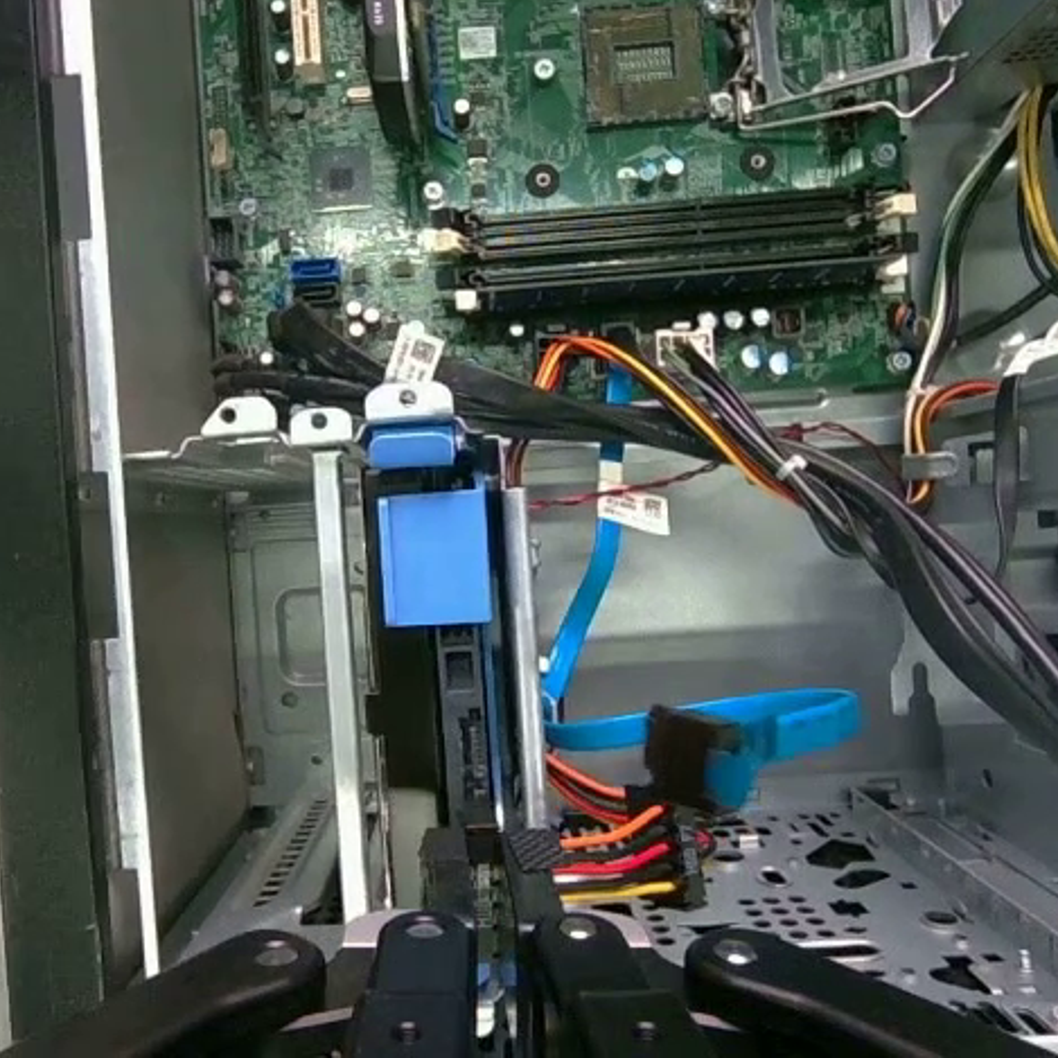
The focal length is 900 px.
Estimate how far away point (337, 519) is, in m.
0.18
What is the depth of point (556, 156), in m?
0.32
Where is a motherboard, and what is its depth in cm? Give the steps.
Pixel: (506, 161)
Edges: (208, 182), (903, 182)
Size in the image = 903 - 208 = 695 px
Actual size: about 24.3 cm
Distance = focal length * actual size / size in the image = 900 * 24.3 / 695 = 31.5 cm
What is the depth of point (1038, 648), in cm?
21.2
